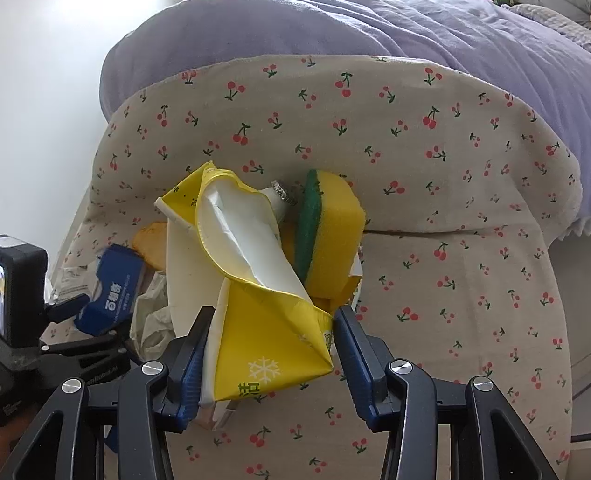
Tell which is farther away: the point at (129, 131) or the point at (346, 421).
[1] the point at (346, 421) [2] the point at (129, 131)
[2] the point at (129, 131)
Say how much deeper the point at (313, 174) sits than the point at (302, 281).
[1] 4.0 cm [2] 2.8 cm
[1] 4.0 cm
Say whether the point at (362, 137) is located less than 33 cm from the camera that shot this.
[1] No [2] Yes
[2] Yes
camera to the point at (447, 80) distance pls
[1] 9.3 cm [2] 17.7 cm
[2] 17.7 cm
